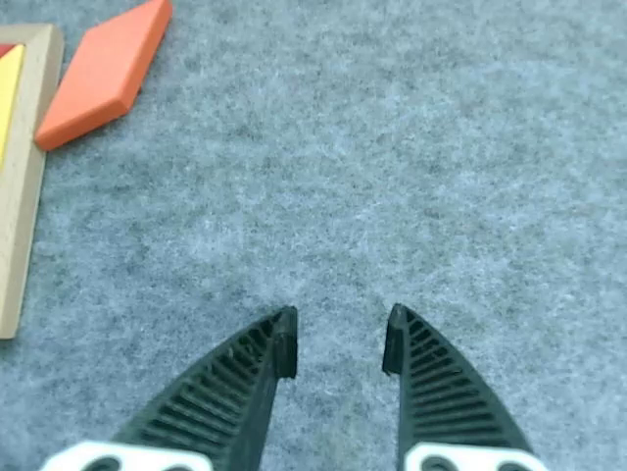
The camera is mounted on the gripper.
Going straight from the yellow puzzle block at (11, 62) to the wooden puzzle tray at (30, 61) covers 7 millimetres.
